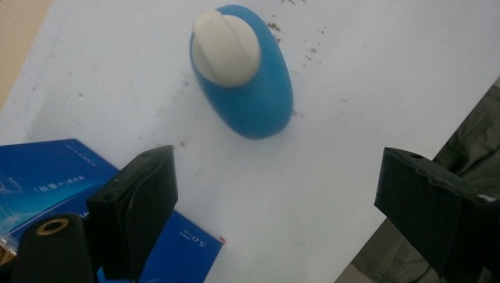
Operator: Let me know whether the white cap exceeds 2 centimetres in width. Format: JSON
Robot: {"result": true}
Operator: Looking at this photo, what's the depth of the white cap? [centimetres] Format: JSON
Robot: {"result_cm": 11.9}
